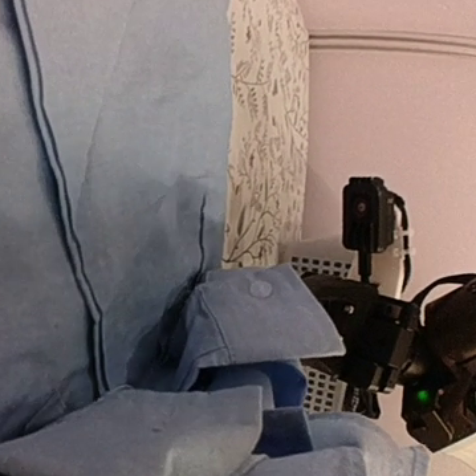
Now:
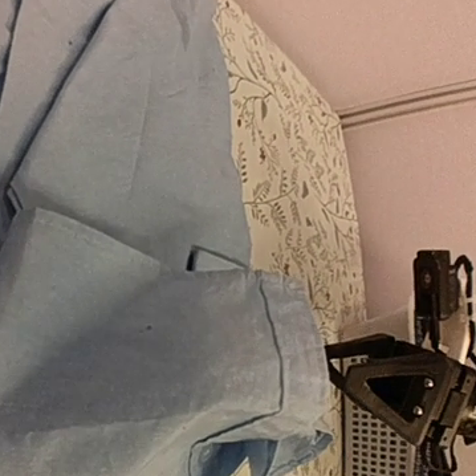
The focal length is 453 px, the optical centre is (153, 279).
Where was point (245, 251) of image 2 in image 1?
[228, 121]
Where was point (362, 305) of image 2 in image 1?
[300, 225]
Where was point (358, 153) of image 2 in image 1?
[319, 75]
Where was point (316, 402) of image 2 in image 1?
moved
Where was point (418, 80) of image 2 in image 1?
[399, 19]
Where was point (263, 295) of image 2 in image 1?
moved
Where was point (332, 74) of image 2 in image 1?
out of view
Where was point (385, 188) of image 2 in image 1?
[340, 116]
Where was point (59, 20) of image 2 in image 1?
out of view
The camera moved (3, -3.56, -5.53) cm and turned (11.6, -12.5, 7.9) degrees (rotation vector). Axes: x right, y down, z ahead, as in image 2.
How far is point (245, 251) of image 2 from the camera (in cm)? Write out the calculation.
Same point in image 1: (228, 121)
Lens distortion: too large to triangulate
Estimated depth ≈ 33.9 cm
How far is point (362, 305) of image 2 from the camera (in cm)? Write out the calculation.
Same point in image 1: (300, 225)
Lens distortion: too large to triangulate
Estimated depth ≈ 69.1 cm
